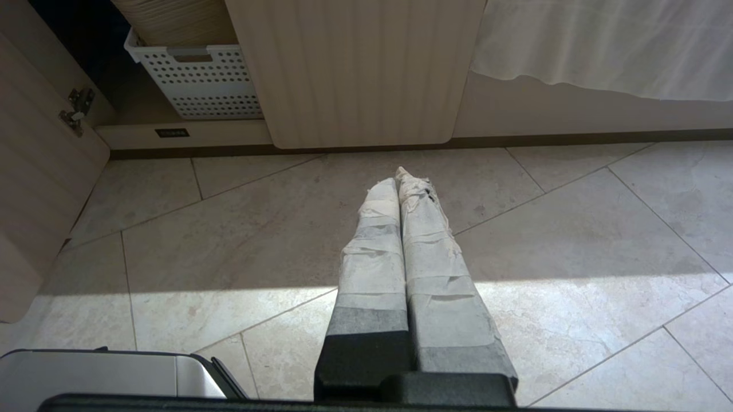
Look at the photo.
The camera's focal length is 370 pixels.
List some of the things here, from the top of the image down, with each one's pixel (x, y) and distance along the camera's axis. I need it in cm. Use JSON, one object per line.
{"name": "white curtain", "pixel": [657, 49], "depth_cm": 67.7}
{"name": "wooden cabinet door", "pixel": [324, 73], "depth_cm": 69.9}
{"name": "white plastic basket", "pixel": [208, 82], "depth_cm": 80.0}
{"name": "wooden cabinet door", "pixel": [48, 172], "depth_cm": 72.1}

